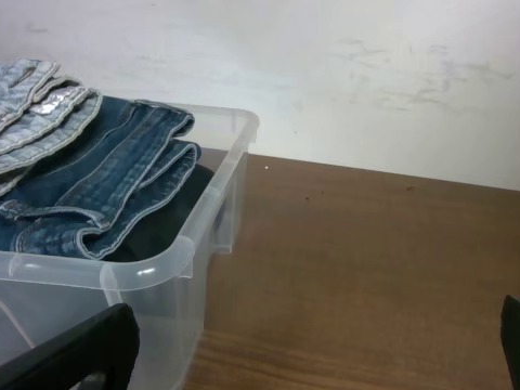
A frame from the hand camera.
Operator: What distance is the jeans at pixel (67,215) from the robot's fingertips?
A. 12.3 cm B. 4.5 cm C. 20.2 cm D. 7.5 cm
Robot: C.
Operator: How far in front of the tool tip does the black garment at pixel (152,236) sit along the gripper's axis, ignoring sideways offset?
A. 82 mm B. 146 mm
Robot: B.
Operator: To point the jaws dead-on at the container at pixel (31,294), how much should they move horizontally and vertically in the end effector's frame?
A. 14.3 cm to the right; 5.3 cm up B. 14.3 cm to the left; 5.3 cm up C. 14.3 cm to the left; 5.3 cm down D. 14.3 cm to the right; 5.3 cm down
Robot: C.
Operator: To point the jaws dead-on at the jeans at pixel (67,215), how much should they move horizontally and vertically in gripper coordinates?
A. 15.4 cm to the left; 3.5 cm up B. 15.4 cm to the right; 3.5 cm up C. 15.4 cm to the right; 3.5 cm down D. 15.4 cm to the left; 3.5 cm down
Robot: D.
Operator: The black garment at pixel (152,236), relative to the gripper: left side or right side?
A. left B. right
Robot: A.
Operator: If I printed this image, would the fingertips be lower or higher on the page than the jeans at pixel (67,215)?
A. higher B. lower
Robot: B.
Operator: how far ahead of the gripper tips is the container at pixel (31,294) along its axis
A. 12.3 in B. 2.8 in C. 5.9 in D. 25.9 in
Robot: B.
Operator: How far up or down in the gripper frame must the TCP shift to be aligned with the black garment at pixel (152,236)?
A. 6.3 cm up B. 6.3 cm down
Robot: B.
